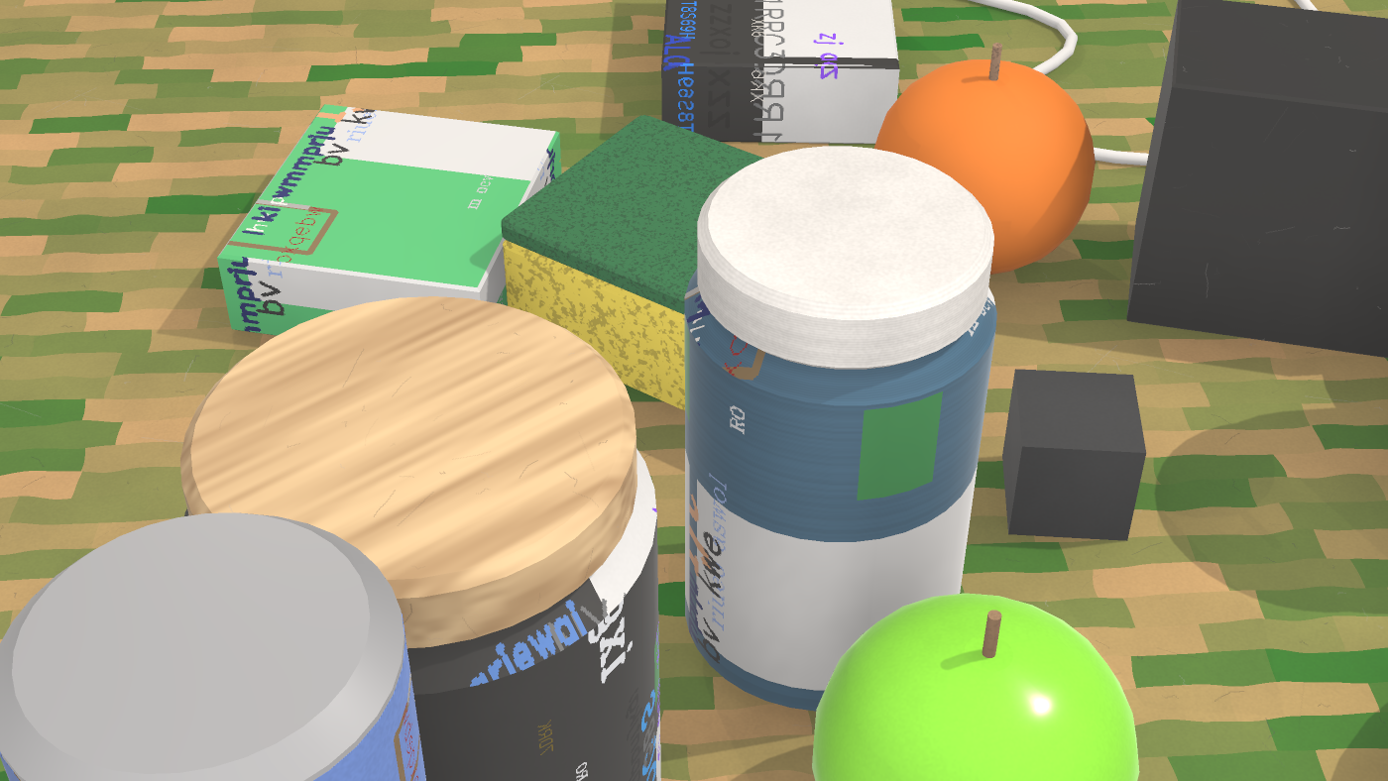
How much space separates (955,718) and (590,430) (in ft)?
0.285

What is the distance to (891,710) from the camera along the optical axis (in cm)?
33.4

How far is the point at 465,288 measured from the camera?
0.475 meters

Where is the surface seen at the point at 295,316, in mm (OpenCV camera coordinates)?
(-106, -20, 493)

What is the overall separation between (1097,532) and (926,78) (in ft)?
0.459

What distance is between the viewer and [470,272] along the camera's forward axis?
48.0 centimetres

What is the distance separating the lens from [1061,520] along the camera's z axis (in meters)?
0.438

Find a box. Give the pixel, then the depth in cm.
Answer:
(779, 69), 55.7 cm

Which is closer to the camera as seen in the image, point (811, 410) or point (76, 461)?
point (811, 410)

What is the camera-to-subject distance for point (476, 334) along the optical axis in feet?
1.047

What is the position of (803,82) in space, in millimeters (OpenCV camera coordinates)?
(33, -94, 560)

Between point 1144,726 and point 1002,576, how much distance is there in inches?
2.02

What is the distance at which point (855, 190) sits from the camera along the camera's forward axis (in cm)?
35.5

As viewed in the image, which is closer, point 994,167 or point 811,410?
point 811,410

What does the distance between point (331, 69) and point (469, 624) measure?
0.367 meters

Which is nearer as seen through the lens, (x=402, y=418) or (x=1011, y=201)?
(x=402, y=418)

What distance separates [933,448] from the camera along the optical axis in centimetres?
35.1

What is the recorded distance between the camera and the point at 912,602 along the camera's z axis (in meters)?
0.378
